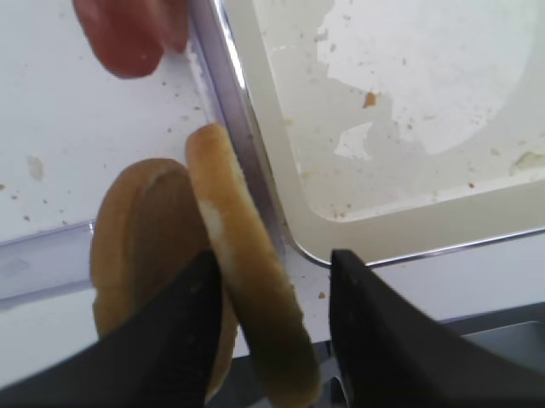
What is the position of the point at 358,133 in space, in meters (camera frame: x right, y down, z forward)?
(0.036, -0.022, 0.179)

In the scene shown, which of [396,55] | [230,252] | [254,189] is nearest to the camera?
[230,252]

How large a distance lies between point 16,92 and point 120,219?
0.332 feet

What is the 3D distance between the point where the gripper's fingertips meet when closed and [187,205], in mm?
53

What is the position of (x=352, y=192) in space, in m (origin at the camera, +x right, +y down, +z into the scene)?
(0.036, 0.004, 0.189)

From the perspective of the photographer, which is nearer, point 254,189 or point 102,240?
point 102,240

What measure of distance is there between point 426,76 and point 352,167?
0.047m

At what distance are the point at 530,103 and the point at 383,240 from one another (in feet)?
0.269

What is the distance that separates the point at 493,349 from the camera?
15.53 inches

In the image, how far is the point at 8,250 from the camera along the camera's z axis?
0.208 meters

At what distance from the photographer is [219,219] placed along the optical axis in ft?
0.343

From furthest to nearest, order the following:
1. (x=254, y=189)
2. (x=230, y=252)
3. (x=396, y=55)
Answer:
(x=254, y=189) > (x=396, y=55) > (x=230, y=252)

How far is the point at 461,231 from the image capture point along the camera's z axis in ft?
0.574

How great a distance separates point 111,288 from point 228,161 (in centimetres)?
4.6

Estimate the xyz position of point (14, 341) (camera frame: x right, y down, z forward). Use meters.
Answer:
(-0.143, 0.087, 0.232)

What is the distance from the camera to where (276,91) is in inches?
6.78

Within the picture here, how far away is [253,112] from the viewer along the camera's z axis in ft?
0.513

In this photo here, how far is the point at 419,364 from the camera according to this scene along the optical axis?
63 mm

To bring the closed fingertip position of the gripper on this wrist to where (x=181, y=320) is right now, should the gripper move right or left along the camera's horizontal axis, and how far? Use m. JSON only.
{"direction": "left", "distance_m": 0.019}

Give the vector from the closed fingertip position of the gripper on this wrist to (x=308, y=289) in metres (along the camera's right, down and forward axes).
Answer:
(0.017, 0.026, 0.094)

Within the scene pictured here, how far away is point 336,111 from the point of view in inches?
6.91

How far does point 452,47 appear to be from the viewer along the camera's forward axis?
164 millimetres

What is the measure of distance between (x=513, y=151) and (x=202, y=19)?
0.141 metres

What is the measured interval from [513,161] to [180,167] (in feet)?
0.462

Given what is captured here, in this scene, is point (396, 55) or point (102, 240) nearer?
point (102, 240)

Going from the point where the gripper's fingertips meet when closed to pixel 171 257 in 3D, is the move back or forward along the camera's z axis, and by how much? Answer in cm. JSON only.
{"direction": "forward", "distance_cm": 2.0}

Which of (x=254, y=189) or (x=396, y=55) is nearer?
(x=396, y=55)
